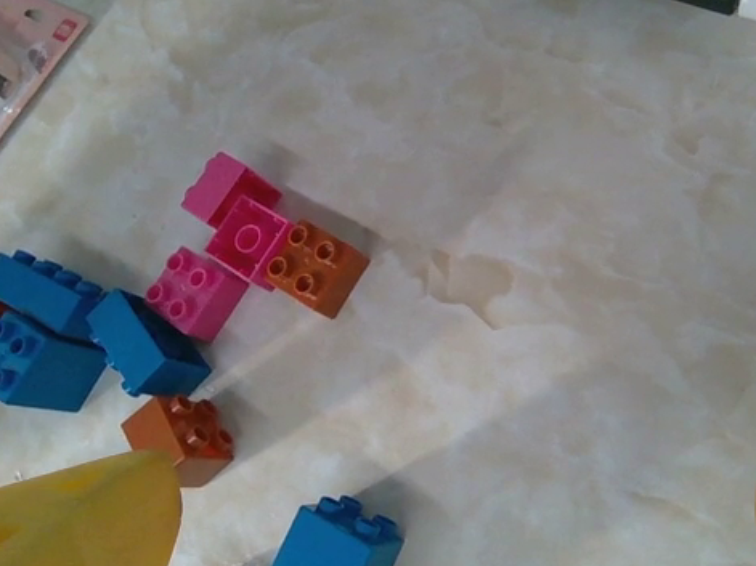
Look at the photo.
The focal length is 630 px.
In the horizontal range covered by the magenta pink lego seen at (196, 294) and the blue brick seen at (28, 366), is the blue brick seen at (28, 366) at the right or left end? -> Left
If the two objects switched spots, which would shift left in the camera's view, the orange-brown brick seen at (182, 428) or the blue brick seen at (28, 366)? -> The orange-brown brick
From the point of view of a person staring straight into this camera, is the orange-brown brick seen at (182, 428) toward their left or right? -> Right
